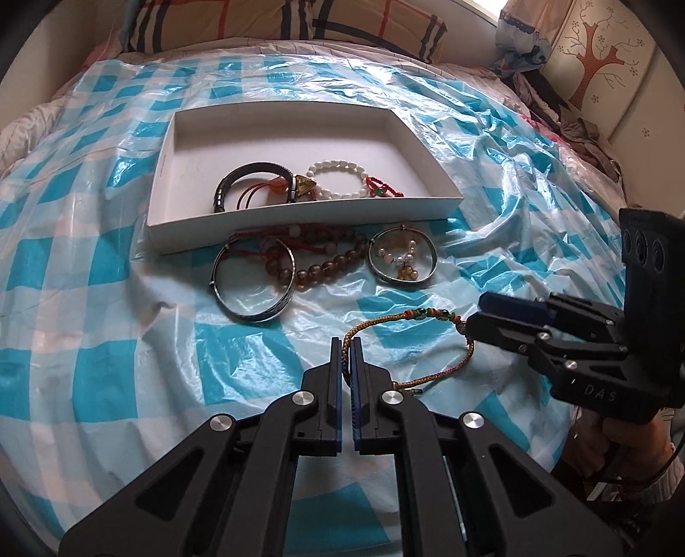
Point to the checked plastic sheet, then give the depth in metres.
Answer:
(128, 342), 0.127 metres

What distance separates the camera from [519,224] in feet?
0.914

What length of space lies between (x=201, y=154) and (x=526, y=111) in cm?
127.9

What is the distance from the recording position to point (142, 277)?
14.4cm

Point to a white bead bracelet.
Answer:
[338, 179]

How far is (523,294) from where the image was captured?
0.663ft

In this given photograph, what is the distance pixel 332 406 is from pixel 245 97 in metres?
0.439

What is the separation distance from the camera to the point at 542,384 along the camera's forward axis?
15.2 cm

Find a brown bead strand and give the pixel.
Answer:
(329, 268)

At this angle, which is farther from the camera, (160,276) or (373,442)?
(160,276)

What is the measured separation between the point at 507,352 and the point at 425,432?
0.137 metres

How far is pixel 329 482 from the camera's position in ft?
0.308

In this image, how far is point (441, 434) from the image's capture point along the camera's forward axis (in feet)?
0.219

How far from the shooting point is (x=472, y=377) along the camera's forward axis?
0.145m

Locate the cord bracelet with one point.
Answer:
(406,317)

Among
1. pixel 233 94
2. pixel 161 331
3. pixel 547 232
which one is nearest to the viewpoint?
pixel 161 331

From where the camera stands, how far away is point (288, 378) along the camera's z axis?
0.133m

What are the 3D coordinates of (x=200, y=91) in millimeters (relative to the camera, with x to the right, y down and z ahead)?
(-254, -340, 336)

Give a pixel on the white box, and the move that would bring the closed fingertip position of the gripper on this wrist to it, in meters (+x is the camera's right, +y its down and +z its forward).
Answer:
(299,217), offset (-0.031, -0.081, 0.063)

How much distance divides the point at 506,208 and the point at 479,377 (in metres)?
0.242

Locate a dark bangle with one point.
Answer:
[248, 184]

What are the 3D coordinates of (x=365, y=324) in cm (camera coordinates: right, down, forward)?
(1.5, 2.8, 16.2)

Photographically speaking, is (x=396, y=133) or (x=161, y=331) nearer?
(x=161, y=331)
